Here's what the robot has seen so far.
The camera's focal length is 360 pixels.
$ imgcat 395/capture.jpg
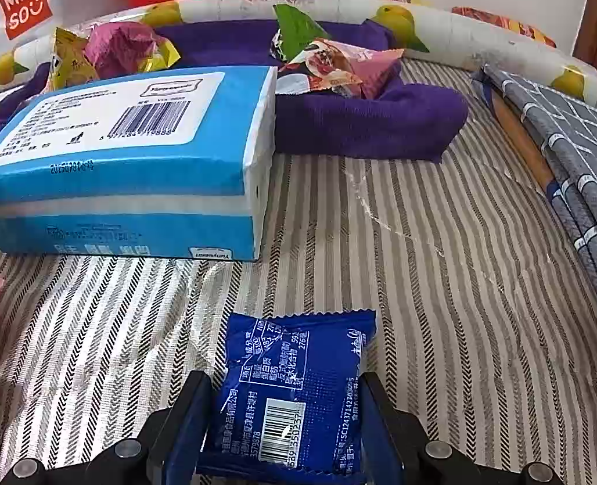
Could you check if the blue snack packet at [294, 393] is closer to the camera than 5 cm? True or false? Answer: false
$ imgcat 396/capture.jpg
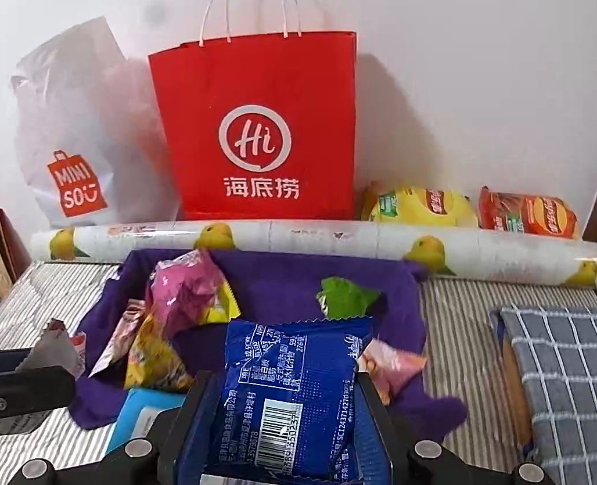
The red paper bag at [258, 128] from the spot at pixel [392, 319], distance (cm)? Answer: 25.2
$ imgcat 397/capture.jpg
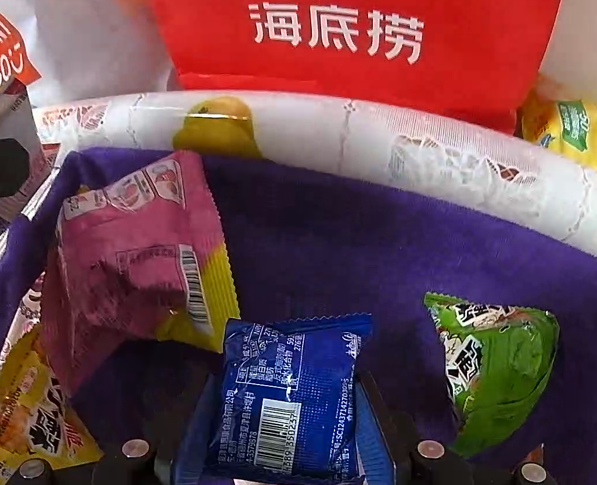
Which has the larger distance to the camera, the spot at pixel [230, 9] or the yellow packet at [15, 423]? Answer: spot at pixel [230, 9]
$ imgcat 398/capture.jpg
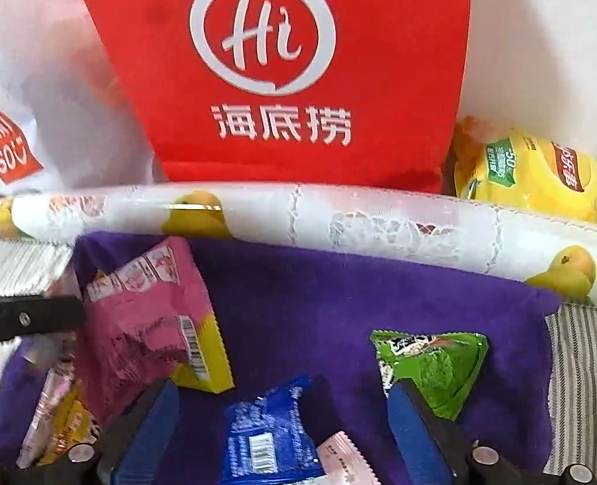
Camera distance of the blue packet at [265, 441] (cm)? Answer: 15.8
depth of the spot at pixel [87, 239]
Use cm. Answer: 25.1
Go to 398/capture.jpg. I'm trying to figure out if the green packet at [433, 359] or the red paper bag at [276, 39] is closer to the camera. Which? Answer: green packet
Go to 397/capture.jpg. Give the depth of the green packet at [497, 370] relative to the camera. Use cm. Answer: 9.6
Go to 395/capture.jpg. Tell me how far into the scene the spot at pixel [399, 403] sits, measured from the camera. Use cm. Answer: 11.8
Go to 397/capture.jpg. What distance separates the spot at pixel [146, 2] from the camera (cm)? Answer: 20.0
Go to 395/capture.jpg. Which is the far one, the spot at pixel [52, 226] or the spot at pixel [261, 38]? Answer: spot at pixel [261, 38]
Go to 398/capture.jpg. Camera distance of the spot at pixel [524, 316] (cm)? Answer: 17.7
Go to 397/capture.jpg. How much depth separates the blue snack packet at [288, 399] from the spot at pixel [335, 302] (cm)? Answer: 7.0
